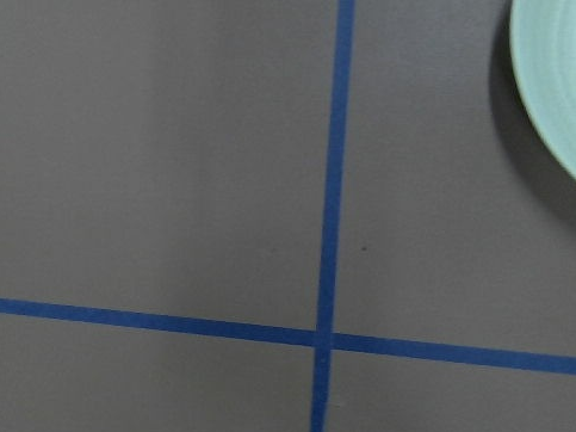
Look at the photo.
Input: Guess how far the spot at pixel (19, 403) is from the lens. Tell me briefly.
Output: Estimated at 0.360 m.
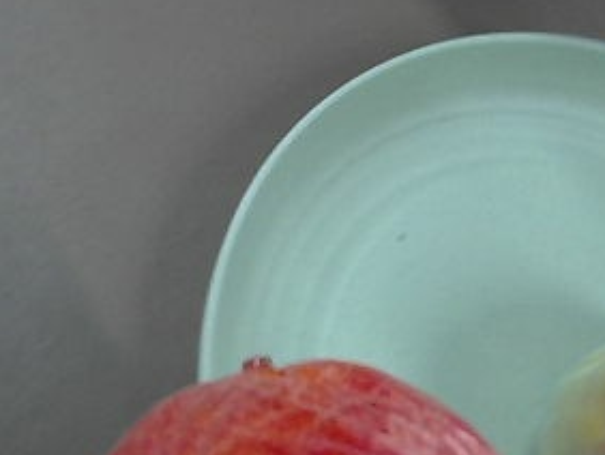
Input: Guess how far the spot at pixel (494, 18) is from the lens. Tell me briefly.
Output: Estimated at 0.370 m.
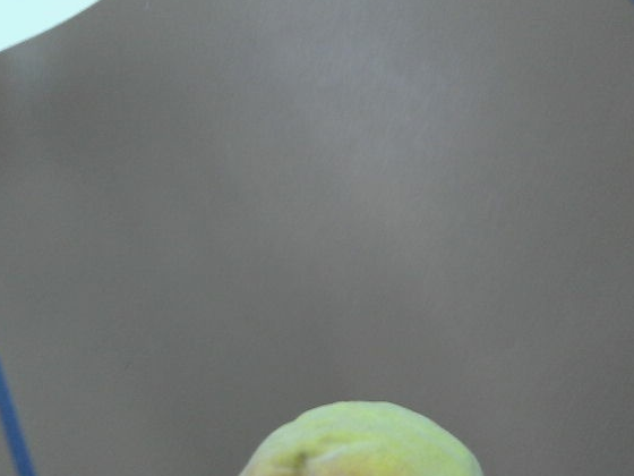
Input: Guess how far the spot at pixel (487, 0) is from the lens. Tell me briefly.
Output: Estimated at 0.286 m.
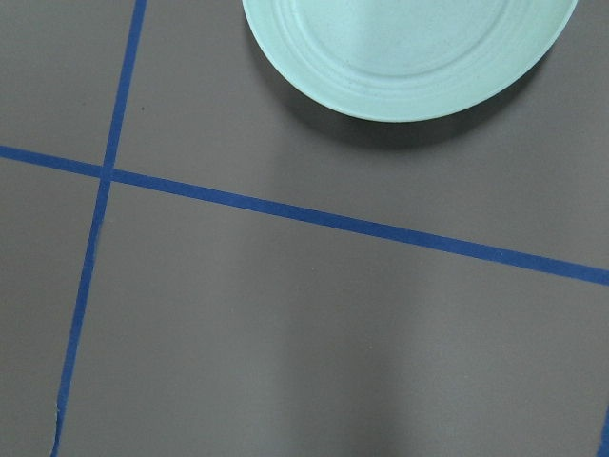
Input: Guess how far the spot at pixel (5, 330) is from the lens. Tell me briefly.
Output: Estimated at 0.383 m.
